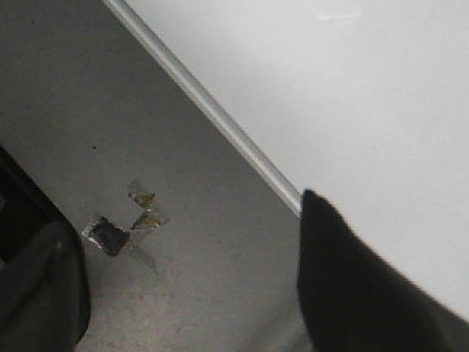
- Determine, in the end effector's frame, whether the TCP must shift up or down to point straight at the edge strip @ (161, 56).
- down
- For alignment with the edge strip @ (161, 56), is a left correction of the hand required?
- yes
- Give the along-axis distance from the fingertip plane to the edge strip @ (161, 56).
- 33.1 centimeters
